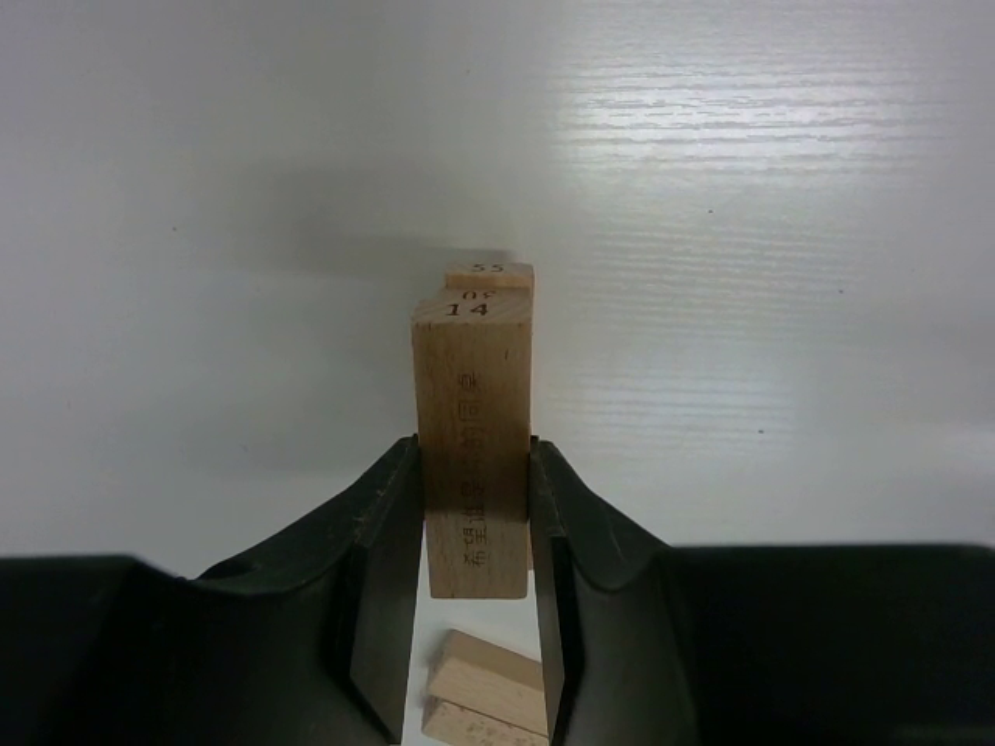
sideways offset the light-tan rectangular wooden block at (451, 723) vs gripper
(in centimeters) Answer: 1.6 centimetres to the left
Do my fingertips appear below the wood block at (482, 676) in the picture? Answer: No
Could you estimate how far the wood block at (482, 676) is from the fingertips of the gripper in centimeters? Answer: Around 14.7 centimetres
